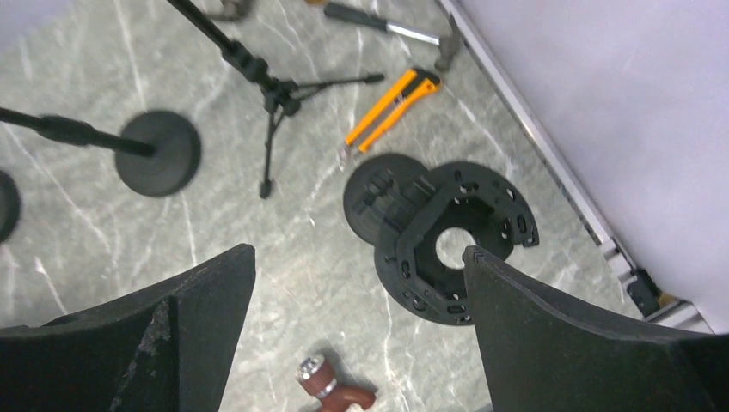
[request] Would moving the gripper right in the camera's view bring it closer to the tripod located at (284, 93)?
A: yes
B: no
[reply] B
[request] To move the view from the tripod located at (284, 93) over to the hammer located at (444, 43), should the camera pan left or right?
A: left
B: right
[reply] B
